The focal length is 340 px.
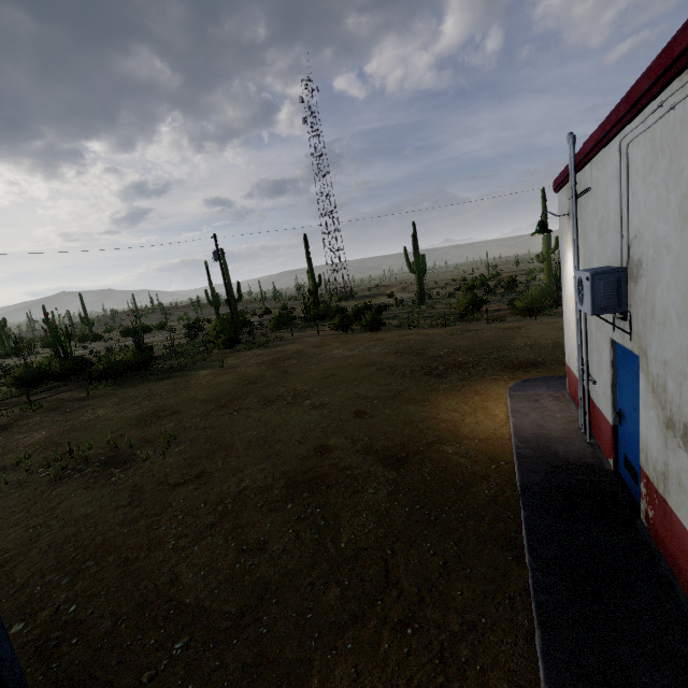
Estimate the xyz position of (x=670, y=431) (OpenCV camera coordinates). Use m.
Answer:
(3.28, 0.88, 3.46)

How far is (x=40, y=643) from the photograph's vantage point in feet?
13.4

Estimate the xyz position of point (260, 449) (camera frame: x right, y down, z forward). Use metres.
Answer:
(-2.02, 2.57, 8.34)

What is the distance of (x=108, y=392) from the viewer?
1734 centimetres

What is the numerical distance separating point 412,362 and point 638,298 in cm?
989

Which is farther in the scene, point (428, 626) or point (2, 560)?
point (2, 560)

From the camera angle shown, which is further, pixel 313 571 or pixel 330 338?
pixel 330 338

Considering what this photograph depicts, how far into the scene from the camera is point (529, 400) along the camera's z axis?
855 centimetres

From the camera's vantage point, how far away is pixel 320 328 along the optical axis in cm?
3181

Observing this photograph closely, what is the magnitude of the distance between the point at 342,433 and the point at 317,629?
4.81 metres

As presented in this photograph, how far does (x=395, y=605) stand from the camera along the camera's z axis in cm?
384

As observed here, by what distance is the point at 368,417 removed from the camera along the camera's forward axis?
914 centimetres

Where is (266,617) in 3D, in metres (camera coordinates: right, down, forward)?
(-0.90, 3.15, 3.97)

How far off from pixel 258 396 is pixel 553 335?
488 inches

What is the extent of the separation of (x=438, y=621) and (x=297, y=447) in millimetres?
5016

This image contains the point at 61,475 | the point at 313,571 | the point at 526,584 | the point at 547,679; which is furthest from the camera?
the point at 61,475

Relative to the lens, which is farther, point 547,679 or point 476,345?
point 476,345

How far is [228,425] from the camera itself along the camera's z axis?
10.2 meters

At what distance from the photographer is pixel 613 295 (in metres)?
4.18

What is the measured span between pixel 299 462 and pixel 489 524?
13.0 feet

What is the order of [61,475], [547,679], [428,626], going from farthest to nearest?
[61,475], [428,626], [547,679]

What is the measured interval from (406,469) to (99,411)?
13.5m

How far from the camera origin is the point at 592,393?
6.29m
